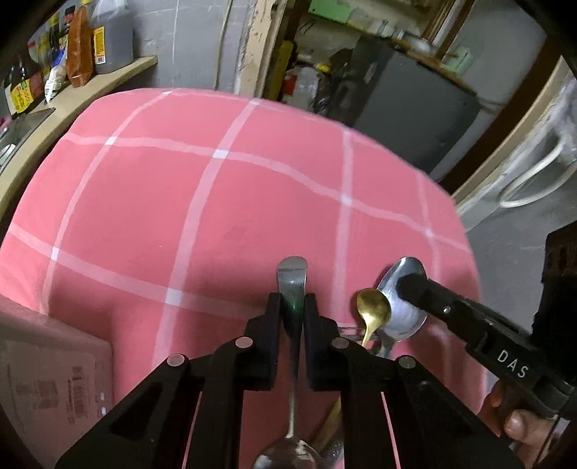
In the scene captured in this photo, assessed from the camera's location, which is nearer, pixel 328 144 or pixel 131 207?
pixel 131 207

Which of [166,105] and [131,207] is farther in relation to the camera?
[166,105]

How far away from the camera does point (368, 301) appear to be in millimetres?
134

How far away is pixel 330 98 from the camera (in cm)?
116.0

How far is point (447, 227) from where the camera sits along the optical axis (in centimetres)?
22.1

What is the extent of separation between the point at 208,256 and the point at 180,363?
7.1cm

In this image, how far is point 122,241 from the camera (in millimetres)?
110

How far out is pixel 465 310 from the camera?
0.298ft

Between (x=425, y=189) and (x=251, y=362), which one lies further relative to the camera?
(x=425, y=189)

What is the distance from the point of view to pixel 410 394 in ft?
0.159

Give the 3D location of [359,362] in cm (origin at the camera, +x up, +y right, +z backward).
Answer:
(-4.0, 2.4, -6.5)

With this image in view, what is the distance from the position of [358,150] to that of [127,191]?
22.0 centimetres

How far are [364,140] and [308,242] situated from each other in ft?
0.542

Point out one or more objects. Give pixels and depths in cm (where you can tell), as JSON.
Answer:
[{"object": "pink checked tablecloth", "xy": [216, 215], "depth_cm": 13.3}, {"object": "steel spoon", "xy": [293, 278], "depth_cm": 12.3}, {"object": "pinkish box", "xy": [47, 379]}, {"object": "dark cabinet", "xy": [414, 108], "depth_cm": 63.4}, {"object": "small gold spoon", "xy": [374, 310], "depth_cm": 13.1}]

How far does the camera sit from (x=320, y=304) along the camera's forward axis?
5.21 inches

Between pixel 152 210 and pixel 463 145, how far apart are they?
1099 millimetres

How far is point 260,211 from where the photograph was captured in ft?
0.469

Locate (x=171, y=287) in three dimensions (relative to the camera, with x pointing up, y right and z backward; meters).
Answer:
(-0.025, -0.068, -0.112)
